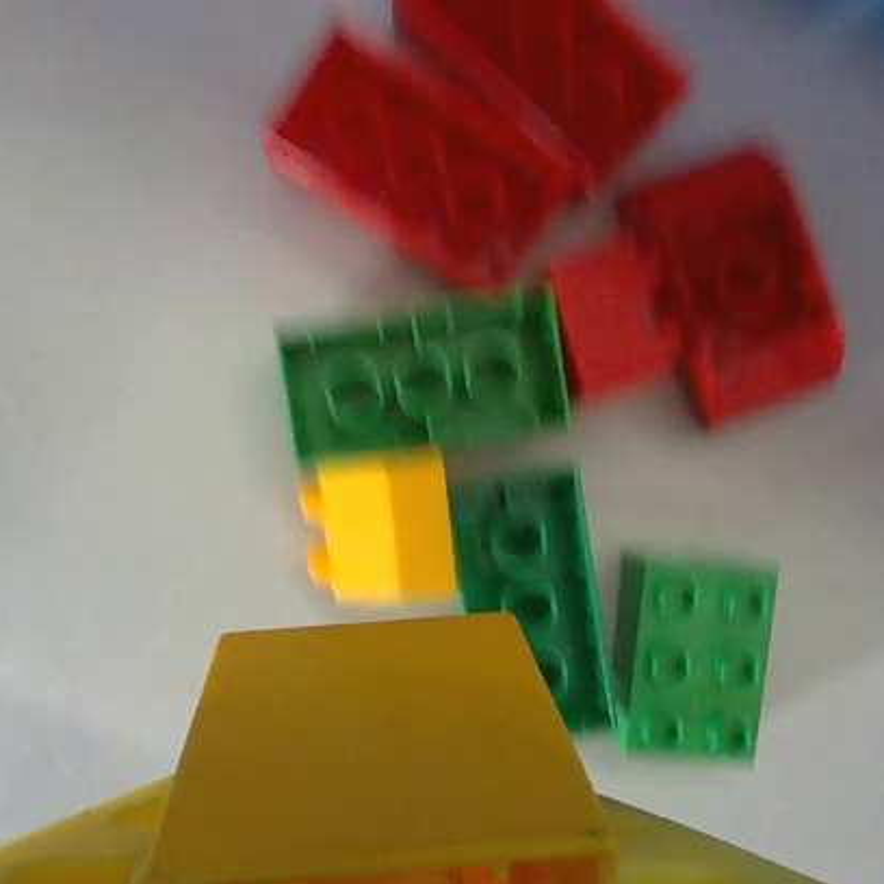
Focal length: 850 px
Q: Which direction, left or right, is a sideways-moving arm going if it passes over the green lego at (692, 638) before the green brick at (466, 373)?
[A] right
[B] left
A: B
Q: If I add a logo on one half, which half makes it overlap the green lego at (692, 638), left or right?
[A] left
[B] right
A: B
